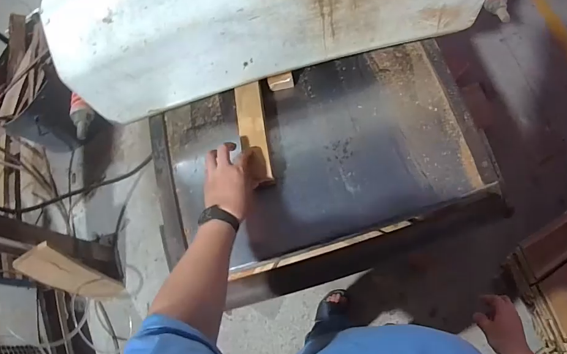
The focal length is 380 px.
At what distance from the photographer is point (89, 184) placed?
178.2 centimetres

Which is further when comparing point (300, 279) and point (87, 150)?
point (87, 150)

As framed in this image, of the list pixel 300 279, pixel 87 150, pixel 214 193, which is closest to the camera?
pixel 214 193

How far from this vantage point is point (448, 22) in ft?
2.094

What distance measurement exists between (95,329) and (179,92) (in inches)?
59.87

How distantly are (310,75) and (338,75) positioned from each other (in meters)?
0.061

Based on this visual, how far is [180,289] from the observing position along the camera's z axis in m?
0.462

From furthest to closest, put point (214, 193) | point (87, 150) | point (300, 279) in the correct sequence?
point (87, 150), point (300, 279), point (214, 193)

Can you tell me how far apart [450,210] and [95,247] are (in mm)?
1494

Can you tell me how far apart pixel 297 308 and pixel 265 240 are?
83.5 cm

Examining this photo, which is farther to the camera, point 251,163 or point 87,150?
point 87,150

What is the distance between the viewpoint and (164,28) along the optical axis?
0.489m

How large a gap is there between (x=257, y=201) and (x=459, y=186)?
407mm

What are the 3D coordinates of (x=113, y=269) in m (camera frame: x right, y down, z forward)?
(-0.819, 0.429, 1.621)

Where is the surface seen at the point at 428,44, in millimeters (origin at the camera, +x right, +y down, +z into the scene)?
(325, -308, 787)

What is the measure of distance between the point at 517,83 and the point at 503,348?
1603 mm

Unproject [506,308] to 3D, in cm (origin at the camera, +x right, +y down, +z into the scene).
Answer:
(39.5, 24.7, 56.9)

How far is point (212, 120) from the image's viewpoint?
802mm

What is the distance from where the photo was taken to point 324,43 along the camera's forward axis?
0.616 metres

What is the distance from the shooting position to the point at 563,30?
163.7cm

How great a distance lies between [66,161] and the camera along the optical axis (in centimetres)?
183.0

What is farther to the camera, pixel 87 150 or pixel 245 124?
pixel 87 150

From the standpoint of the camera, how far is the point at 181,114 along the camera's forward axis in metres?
0.817
